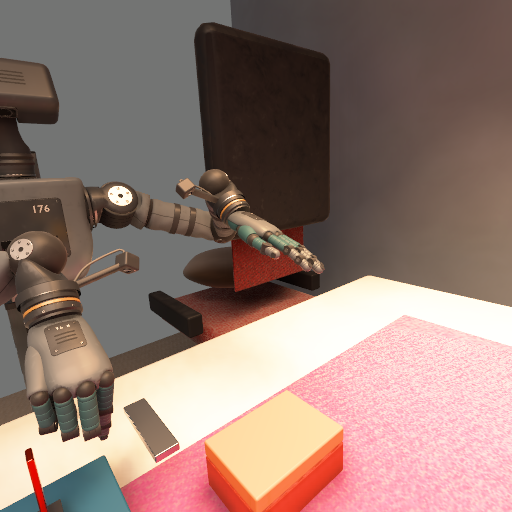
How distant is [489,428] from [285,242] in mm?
397

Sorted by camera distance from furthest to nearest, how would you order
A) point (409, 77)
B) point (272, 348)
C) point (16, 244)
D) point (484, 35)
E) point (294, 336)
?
point (409, 77), point (484, 35), point (294, 336), point (272, 348), point (16, 244)

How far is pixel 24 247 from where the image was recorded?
0.38 m

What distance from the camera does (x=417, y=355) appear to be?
2.144 feet

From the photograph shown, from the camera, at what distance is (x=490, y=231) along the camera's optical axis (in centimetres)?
127.3

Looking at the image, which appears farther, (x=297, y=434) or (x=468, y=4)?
(x=468, y=4)

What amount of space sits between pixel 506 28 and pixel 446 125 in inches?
13.17

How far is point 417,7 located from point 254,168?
1.02 meters

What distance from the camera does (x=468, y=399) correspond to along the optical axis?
1.721 ft

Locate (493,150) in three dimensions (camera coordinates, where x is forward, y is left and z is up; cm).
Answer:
(121.6, -88.4, 39.3)

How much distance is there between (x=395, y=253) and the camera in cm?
159.5

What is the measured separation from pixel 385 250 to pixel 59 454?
1522 mm

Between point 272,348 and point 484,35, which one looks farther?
point 484,35

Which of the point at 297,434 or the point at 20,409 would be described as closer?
the point at 297,434

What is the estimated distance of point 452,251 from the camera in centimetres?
139.3

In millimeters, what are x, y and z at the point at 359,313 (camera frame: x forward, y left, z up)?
(875, -277, -154)

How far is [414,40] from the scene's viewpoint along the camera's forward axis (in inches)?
53.08

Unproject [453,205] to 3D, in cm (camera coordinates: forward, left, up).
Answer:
(135.6, -82.0, 21.0)

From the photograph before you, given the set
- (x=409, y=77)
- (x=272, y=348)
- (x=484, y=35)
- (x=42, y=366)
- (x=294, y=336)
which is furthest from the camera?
(x=409, y=77)

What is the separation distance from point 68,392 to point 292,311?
65.5cm

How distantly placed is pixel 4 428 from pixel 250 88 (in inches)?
38.53

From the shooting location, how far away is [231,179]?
982mm

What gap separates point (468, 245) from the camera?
1.34 m
